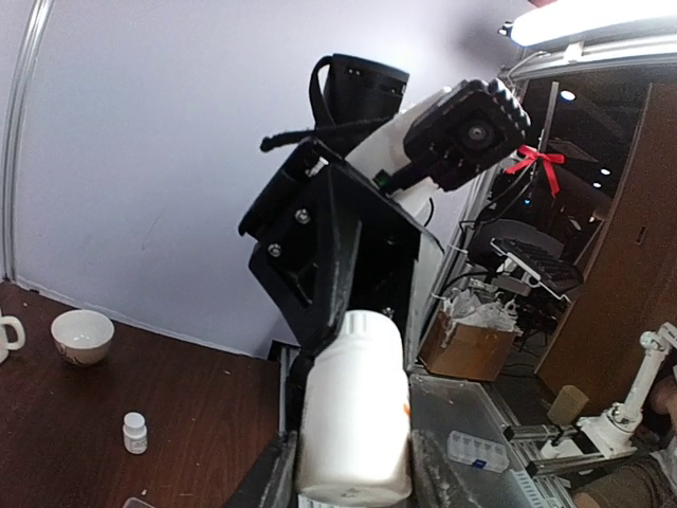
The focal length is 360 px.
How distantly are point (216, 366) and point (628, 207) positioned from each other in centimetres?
302.1

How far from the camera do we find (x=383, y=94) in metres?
0.21

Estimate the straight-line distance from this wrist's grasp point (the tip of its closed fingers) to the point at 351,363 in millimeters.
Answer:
26

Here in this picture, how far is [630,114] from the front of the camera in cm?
270.4

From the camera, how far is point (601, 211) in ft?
9.18

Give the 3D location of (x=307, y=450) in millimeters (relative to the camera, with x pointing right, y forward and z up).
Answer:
(-11, 83, -48)

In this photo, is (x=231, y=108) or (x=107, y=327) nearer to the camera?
(x=107, y=327)

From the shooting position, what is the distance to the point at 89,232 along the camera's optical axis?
0.63 meters

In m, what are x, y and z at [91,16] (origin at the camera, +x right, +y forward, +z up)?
(-0.528, 0.475, 0.510)

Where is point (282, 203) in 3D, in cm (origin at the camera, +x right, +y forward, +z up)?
(-3.2, 17.0, 3.0)

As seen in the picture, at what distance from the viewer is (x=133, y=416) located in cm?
39.2

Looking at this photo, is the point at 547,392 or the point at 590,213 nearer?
the point at 547,392

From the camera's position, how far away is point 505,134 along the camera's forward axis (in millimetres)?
133

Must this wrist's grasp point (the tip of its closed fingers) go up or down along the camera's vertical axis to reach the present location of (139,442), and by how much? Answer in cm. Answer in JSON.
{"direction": "down", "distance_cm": 19.0}

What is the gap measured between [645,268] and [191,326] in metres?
2.76

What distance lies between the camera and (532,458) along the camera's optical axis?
625 mm

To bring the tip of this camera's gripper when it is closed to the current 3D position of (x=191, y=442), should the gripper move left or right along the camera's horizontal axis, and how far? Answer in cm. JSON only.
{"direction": "left", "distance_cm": 23.7}

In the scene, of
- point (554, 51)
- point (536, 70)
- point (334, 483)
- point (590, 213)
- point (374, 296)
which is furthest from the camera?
point (590, 213)

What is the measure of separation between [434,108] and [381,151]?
3.7 centimetres

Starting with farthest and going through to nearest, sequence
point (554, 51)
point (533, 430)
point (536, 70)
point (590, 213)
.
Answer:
point (590, 213), point (533, 430), point (536, 70), point (554, 51)

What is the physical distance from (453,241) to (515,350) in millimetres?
2921

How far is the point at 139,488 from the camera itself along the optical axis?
0.35 metres

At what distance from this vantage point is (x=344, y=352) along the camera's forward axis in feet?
0.33

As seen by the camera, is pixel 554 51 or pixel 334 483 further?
pixel 554 51

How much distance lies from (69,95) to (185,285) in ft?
1.62

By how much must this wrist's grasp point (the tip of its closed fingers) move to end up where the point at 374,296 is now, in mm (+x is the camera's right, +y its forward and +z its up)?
(12, 75, 38)

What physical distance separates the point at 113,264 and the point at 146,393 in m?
0.32
